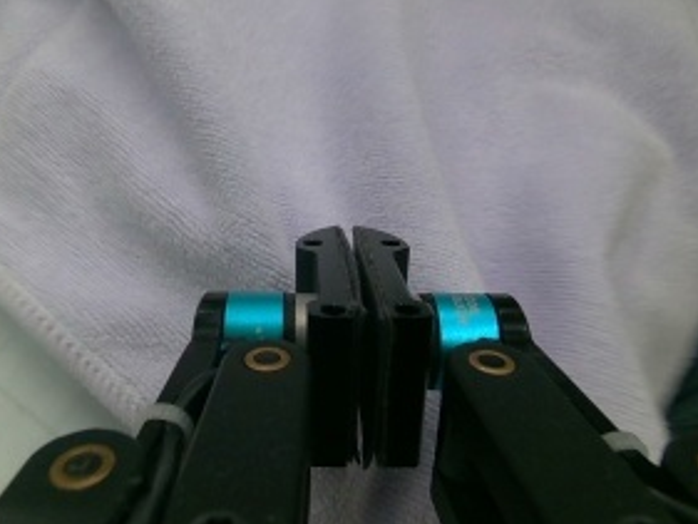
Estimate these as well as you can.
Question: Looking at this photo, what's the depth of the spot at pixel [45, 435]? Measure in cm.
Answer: 11.3 centimetres.

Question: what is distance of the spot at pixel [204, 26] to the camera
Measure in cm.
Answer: 14.4 centimetres.

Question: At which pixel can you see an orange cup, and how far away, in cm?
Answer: I don't see an orange cup.

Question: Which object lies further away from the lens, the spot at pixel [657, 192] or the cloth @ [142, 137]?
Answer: The spot at pixel [657, 192].

